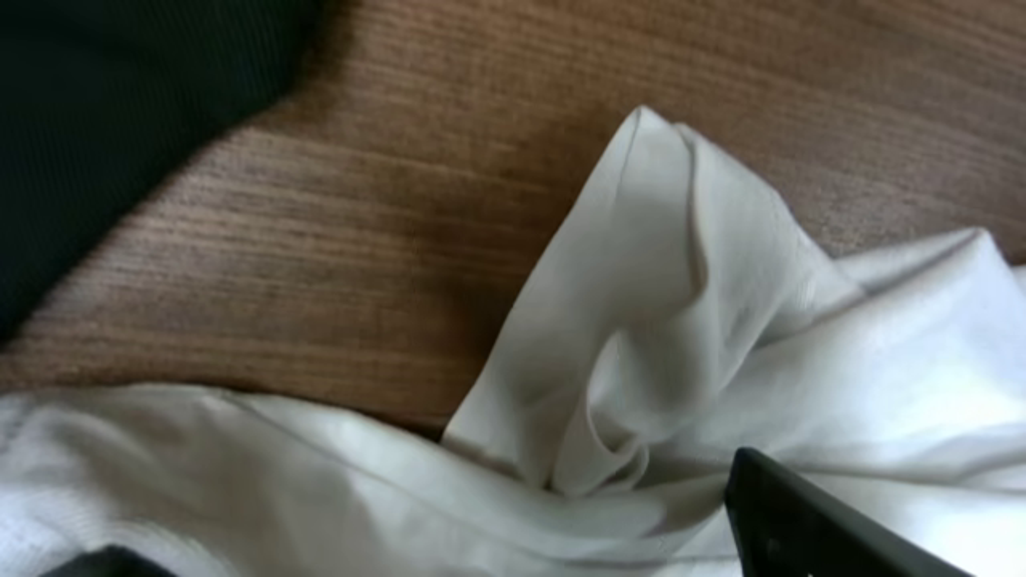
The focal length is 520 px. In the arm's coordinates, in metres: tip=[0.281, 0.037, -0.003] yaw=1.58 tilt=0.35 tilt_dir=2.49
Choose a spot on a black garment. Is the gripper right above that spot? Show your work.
Black garment: pixel (133, 74)
Where the gripper would land: (495, 443)
Error right in the image ≈ -0.055 m
Error up in the image ≈ 0.067 m
Image right, in the arm's axes = (cos(yaw), sin(yaw)) = (cos(1.58), sin(1.58)) = (-0.009, 1.000)
Image up, in the arm's axes = (-sin(yaw), cos(yaw)) = (-1.000, -0.009)
Move = error right · image right + error up · image up = -0.055 · (-0.009, 1.000) + 0.067 · (-1.000, -0.009) = (-0.067, -0.056) m
Target = tip + move = (0.281, 0.037) + (-0.067, -0.056) = (0.214, -0.019) m
Length of the move = √((-0.067)² + (-0.056)²) = 0.087 m
Lined up (within 0.02 m)? 0.087 ≥ 0.02, so no
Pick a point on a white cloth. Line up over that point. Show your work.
White cloth: pixel (699, 342)
Where the gripper would land: (495, 443)
Error right in the image ≈ 0.043 m
Error up in the image ≈ 0.021 m
Image right, in the arm's axes = (cos(yaw), sin(yaw)) = (cos(1.58), sin(1.58)) = (-0.009, 1.000)
Image up, in the arm's axes = (-sin(yaw), cos(yaw)) = (-1.000, -0.009)
Move = error right · image right + error up · image up = 0.043 · (-0.009, 1.000) + 0.021 · (-1.000, -0.009) = (-0.021, 0.043) m
Target = tip + move = (0.281, 0.037) + (-0.021, 0.043) = (0.260, 0.080) m
Length of the move = √((-0.021)² + 0.043²) = 0.048 m
Lined up to begin with (within 0.02 m)? 0.048 ≥ 0.02, so no
